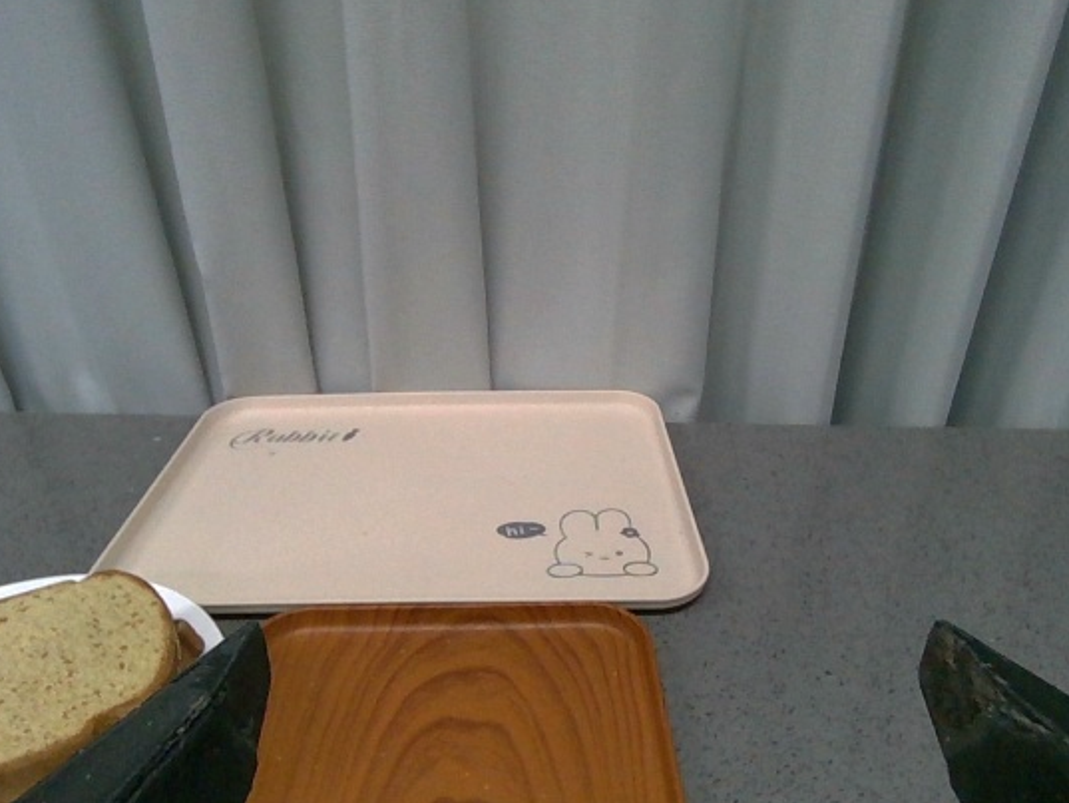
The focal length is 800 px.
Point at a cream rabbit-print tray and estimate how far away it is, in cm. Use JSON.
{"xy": [448, 495], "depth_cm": 56.3}
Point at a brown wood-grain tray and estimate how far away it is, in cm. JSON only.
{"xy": [466, 764], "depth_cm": 36.7}
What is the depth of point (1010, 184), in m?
0.550
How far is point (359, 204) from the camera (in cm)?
57.1
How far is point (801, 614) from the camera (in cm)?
45.5
